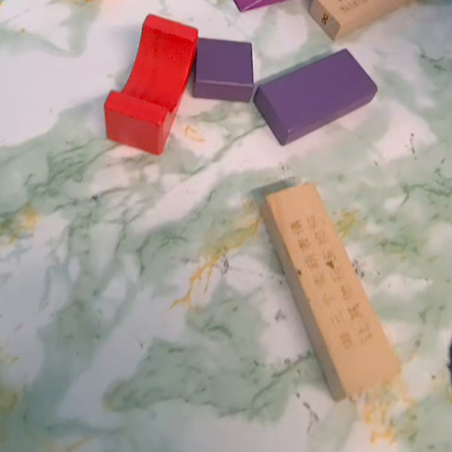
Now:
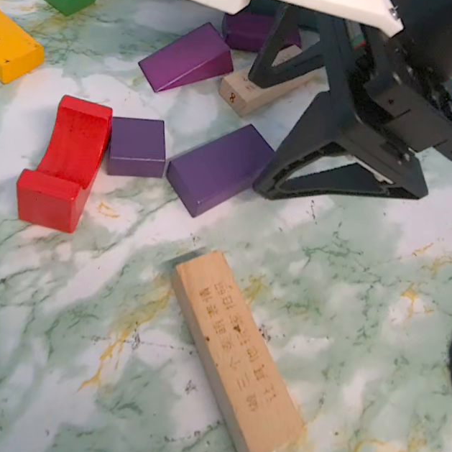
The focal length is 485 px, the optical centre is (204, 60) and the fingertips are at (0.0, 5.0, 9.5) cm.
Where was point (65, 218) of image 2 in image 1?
[152, 140]
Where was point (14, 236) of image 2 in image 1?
[103, 155]
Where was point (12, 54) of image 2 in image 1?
out of view
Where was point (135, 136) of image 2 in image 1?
[220, 59]
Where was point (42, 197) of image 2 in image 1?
[128, 118]
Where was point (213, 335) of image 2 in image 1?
[305, 269]
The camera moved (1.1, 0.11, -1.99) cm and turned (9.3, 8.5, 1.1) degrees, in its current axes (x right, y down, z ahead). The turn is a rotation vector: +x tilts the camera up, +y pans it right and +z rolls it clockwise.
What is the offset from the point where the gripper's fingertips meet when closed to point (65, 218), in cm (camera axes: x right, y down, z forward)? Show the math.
Same point in image 1: (152, 140)
Lens distortion: small, but non-square pixels can throw off triangulation
Depth ≈ 23.2 cm
Right of the camera ≈ -6.7 cm
Down from the camera ≈ 7.1 cm
From the fingertips = (right, down, depth) − fingertips = (-6.7, 7.1, 23.2) − (0.0, 5.0, 9.5) = (-6.7, 2.1, 13.7) cm
If I closed now, would that point be between the fingertips? no
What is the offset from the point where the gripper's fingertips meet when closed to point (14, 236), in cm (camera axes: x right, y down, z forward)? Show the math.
Same point in image 1: (103, 155)
Lens distortion: small, but non-square pixels can throw off triangulation
Depth ≈ 23.3 cm
Right of the camera ≈ -9.2 cm
Down from the camera ≈ 8.0 cm
From the fingertips = (right, down, depth) − fingertips = (-9.2, 8.0, 23.3) − (0.0, 5.0, 9.5) = (-9.2, 3.0, 13.8) cm
If I closed now, would that point be between the fingertips? no
